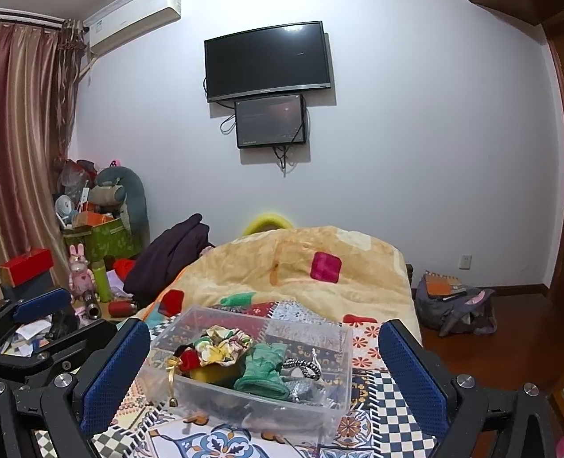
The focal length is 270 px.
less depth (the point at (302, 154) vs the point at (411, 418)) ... point at (411, 418)
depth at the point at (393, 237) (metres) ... 1.6
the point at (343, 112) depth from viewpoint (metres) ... 1.4
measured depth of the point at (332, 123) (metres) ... 1.5
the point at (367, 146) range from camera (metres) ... 1.5
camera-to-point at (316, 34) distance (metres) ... 1.3
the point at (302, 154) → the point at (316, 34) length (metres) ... 0.7
